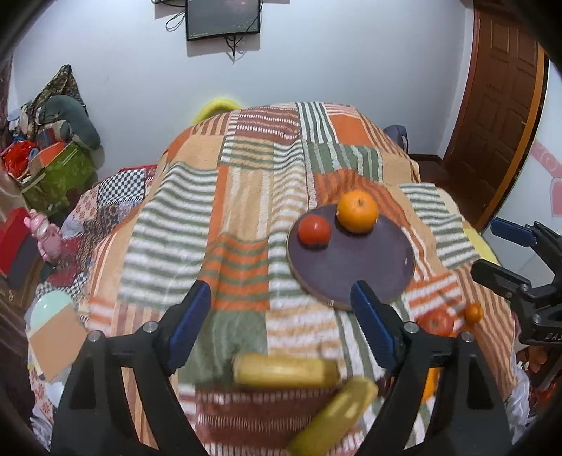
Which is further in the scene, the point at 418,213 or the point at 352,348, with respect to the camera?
the point at 418,213

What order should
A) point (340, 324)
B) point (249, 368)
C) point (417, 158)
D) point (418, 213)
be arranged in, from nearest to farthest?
point (249, 368) < point (340, 324) < point (418, 213) < point (417, 158)

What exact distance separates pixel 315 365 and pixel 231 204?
0.945 feet

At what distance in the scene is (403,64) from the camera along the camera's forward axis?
1.063m

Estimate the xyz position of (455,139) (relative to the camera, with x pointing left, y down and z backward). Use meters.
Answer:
(-1.712, -0.861, -1.483)

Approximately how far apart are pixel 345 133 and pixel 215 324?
572mm

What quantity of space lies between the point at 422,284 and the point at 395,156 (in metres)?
0.412

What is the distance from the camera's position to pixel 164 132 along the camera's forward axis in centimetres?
112.5

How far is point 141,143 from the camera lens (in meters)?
1.113

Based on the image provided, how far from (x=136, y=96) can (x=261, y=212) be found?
4.056 ft

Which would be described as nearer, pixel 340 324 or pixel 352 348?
pixel 352 348

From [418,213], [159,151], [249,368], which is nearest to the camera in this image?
[249,368]

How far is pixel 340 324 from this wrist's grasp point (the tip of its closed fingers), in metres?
0.141

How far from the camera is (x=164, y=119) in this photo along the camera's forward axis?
106.6cm

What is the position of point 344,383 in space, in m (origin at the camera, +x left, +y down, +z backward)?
(-0.066, 0.164, -0.173)

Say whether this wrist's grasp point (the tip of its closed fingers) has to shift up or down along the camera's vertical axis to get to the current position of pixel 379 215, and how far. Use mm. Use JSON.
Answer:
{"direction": "up", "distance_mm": 53}

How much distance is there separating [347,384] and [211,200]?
0.353 m

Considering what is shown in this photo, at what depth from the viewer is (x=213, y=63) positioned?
0.911 m

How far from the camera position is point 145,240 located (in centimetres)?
27.3

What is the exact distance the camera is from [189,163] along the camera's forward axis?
1.332 feet

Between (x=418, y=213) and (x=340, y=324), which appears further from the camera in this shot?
(x=418, y=213)

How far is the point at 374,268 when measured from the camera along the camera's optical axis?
0.935ft

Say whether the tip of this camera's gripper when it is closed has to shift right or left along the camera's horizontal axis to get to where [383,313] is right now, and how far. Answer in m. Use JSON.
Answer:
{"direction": "right", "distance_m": 0.042}

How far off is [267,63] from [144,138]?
892 millimetres

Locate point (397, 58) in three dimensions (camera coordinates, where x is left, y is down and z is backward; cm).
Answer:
(-83.1, -121.2, -102.5)

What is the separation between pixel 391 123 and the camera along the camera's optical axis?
1445 millimetres

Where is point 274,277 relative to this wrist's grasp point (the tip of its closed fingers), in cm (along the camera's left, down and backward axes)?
(0.9, 3.1, -13.9)
